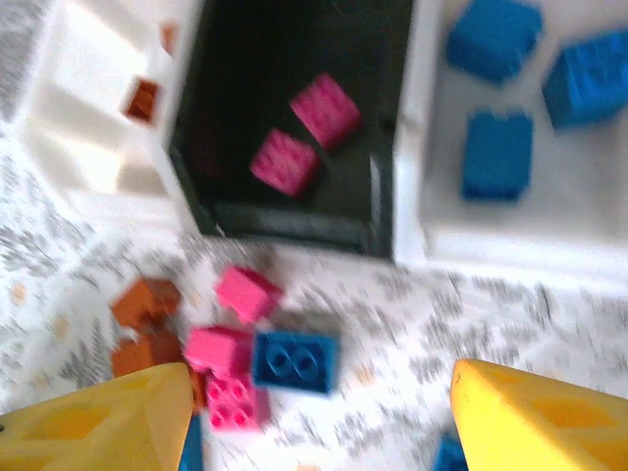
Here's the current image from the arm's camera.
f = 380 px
1. From what you can see, is the pink brick near (x=324, y=107) narrow enough to fit between fingers opened to 2 centimetres?
A. No
B. Yes
A
2. To head to the pink brick near (x=324, y=107), should the pink lego near (x=242, y=289) move down or up in the image?
A. down
B. up
B
3. Which way should someone move the blue lego near (x=496, y=33) so it appears centred left-to-right in the photo, with the camera unchanged?
A. right
B. left
B
4. When the pink brick near (x=324, y=107) is moved to the blue lego near (x=496, y=33), does it go right or left in the photo?
A. left
B. right
B
5. What 3D move in camera directions (left/right, up/down, forward/back) takes the blue brick near (x=290, y=360) to the position of the blue lego near (x=496, y=33)?
A. left: 11.2 centimetres / down: 18.1 centimetres / back: 1.5 centimetres
B. left: 11.2 centimetres / up: 18.1 centimetres / back: 1.5 centimetres
C. right: 11.2 centimetres / down: 18.1 centimetres / back: 1.5 centimetres
D. right: 11.2 centimetres / up: 18.1 centimetres / back: 1.5 centimetres
D
6. Versus the blue lego near (x=496, y=33), is the pink lego near (x=242, y=289) further right or further left in the image?
A. left
B. right
A
7. Considering only width, is the blue brick near (x=290, y=360) too wide to pass between fingers opened to 1.3 centimetres?
A. Yes
B. No
A
